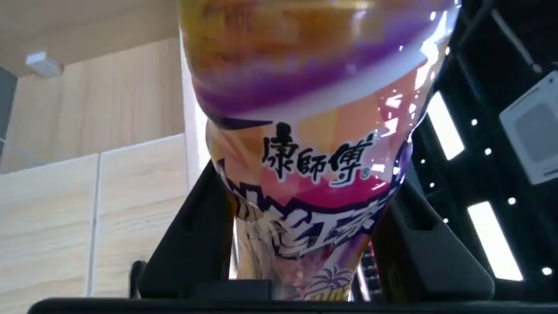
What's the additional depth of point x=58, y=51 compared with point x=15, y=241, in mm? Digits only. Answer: 766
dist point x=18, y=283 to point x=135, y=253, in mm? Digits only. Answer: 157
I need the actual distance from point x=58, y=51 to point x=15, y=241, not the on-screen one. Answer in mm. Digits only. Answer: 1071
